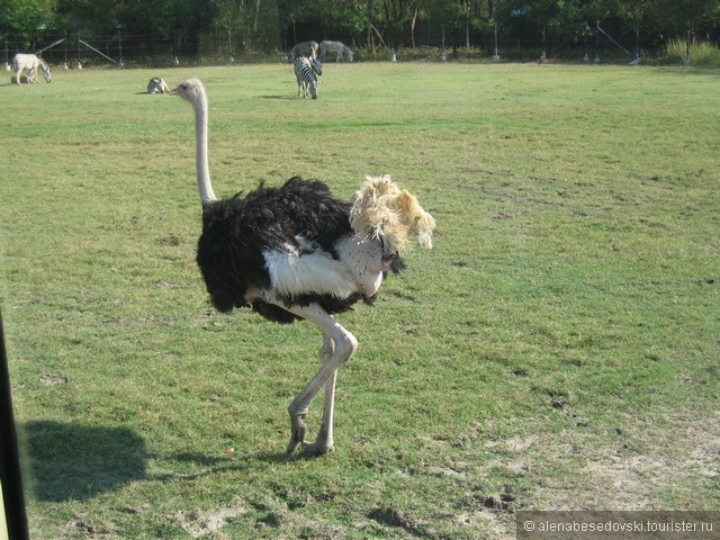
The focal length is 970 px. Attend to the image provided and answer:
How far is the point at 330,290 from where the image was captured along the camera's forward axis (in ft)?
12.7

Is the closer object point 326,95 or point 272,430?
point 272,430

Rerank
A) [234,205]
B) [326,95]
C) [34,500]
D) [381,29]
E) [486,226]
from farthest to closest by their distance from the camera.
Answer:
[381,29]
[326,95]
[486,226]
[234,205]
[34,500]

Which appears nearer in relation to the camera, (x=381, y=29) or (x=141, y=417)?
(x=141, y=417)

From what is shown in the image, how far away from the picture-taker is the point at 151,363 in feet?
16.0

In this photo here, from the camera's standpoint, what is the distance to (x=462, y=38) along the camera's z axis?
3173 centimetres

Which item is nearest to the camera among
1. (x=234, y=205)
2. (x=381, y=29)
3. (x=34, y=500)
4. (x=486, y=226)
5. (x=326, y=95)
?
(x=34, y=500)

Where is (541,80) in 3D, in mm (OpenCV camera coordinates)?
(4033, -4208, 21609)

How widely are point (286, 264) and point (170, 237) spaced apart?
12.2 ft

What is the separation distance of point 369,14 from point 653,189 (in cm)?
1888

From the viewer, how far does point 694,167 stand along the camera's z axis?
9867 mm

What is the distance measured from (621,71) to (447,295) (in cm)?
1993

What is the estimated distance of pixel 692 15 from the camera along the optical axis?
27172 mm

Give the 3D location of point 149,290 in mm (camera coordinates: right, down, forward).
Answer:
(-1310, 129, 6047)

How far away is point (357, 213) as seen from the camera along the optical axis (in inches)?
151

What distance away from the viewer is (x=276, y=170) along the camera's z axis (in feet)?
33.0

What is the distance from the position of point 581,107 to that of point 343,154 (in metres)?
5.63

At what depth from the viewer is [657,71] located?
23.7m

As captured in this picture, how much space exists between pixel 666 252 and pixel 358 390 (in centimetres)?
325

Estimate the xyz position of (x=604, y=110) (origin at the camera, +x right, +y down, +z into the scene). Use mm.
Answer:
(3654, -2377, 14539)

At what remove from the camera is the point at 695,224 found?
7.70 metres

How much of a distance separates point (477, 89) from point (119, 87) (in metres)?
7.59

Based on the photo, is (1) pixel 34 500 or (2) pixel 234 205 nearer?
(1) pixel 34 500
